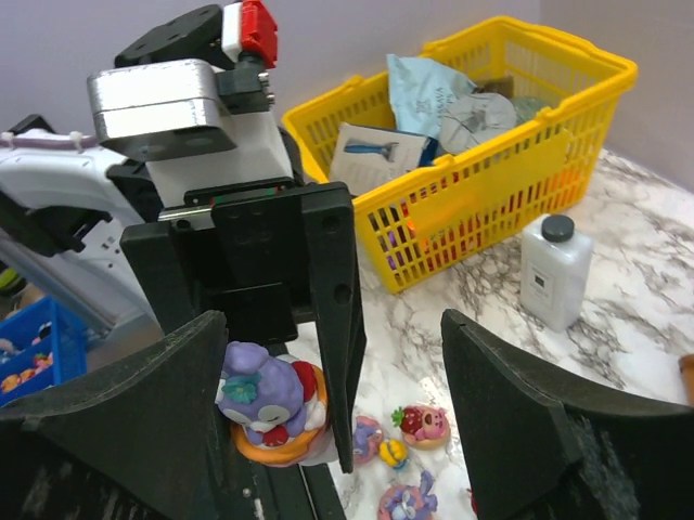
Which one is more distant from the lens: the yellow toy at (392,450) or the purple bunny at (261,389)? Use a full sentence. Seen from the camera, of the yellow toy at (392,450) and the purple bunny at (261,389) the further one is the yellow toy.
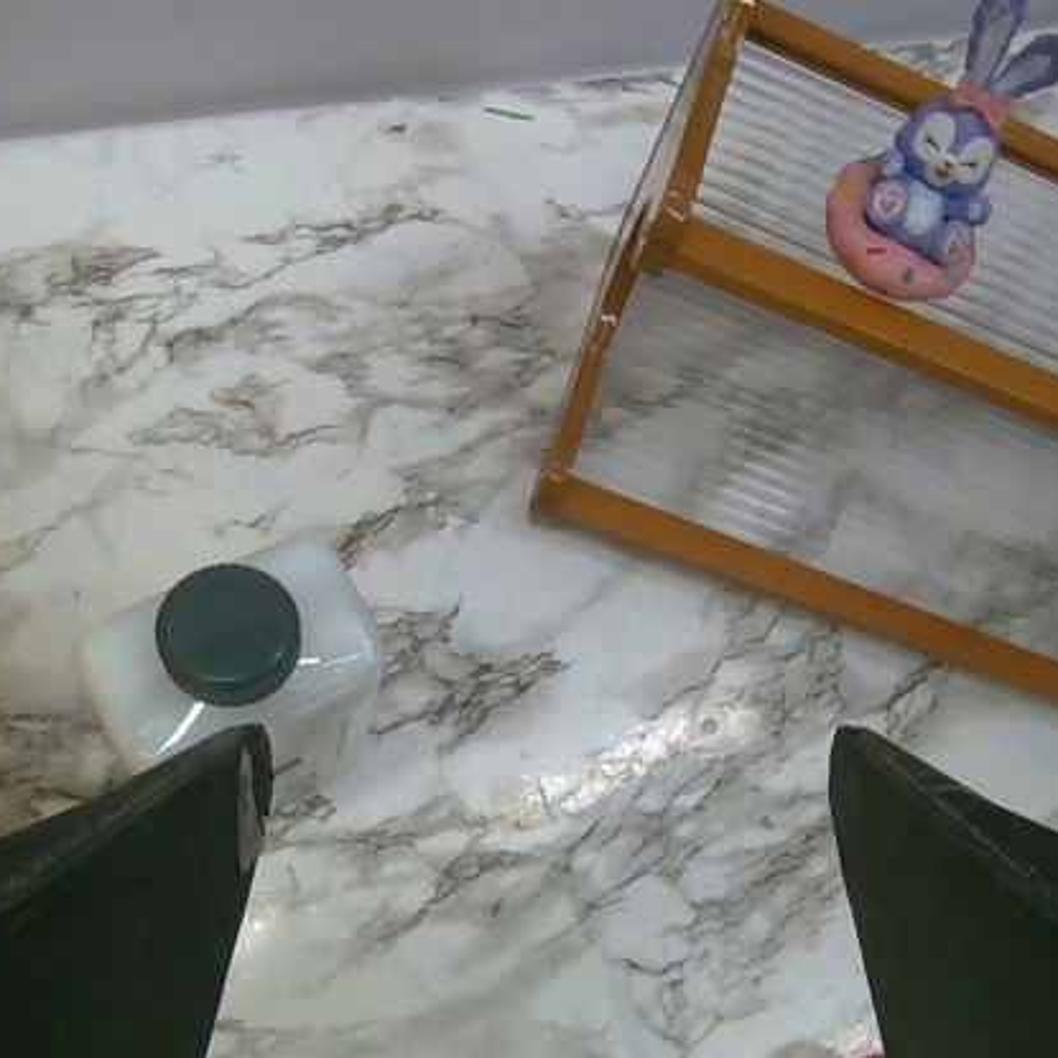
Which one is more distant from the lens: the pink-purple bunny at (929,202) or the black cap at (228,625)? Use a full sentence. Seen from the camera, of the pink-purple bunny at (929,202) and the black cap at (228,625) the further one is the pink-purple bunny.
